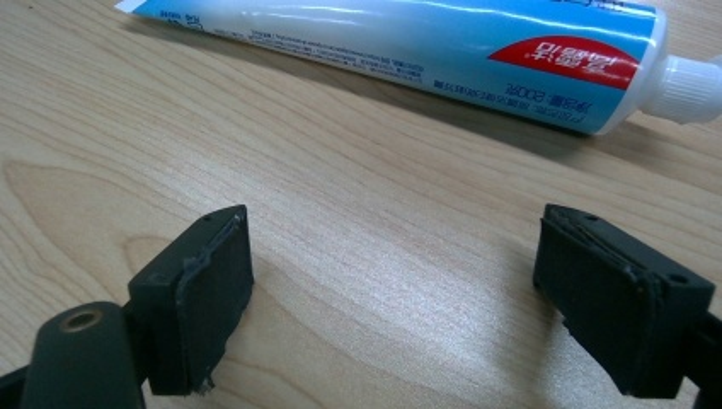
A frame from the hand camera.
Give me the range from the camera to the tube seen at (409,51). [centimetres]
Around 12.0 cm
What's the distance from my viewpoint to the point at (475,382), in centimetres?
Around 9.2 cm
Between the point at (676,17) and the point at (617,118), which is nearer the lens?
The point at (617,118)
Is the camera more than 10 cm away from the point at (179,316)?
No
